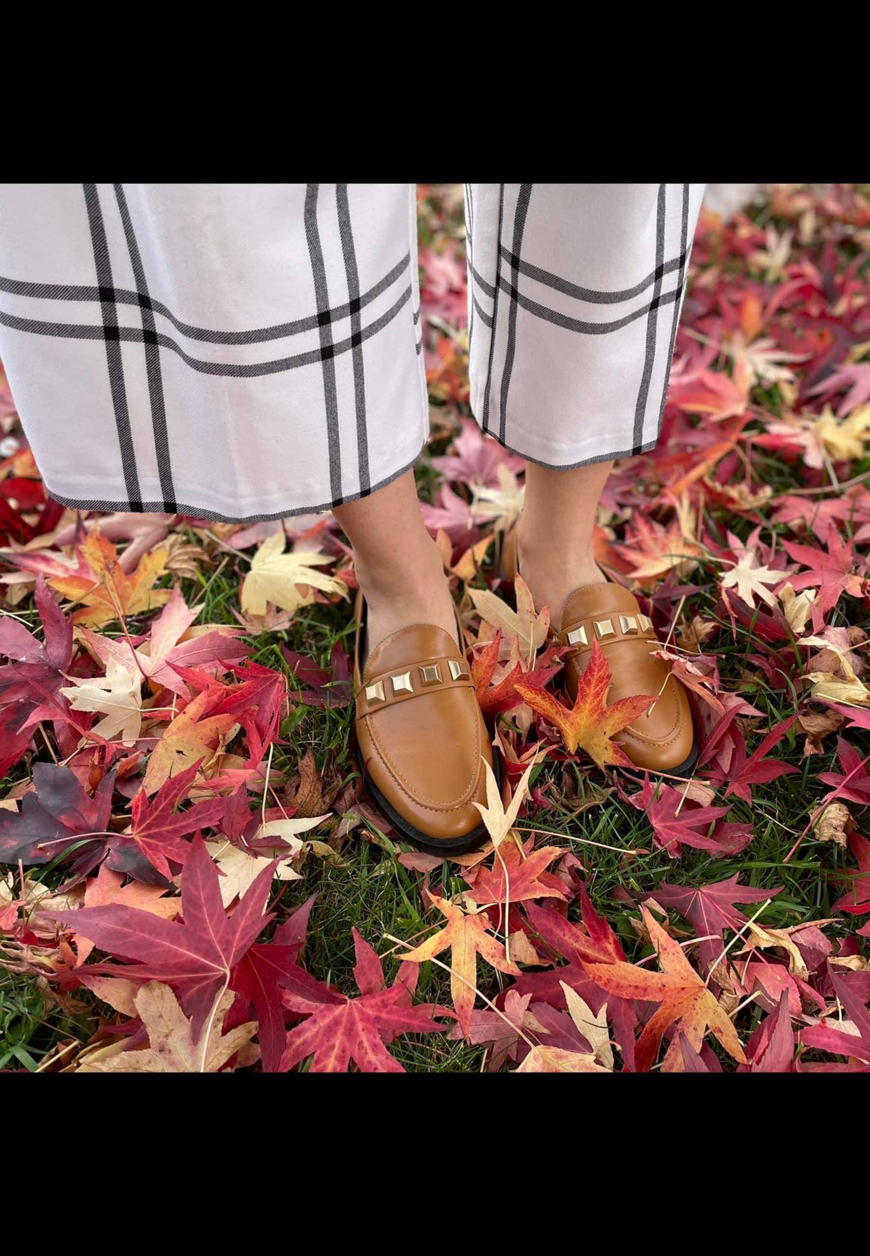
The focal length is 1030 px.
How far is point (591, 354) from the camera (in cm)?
64.6
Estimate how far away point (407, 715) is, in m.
0.72
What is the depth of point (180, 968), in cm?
58.4
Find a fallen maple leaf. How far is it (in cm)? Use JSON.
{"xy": [182, 942], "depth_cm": 57.7}
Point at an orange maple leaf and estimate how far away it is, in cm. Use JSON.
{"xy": [672, 1001], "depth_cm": 60.7}
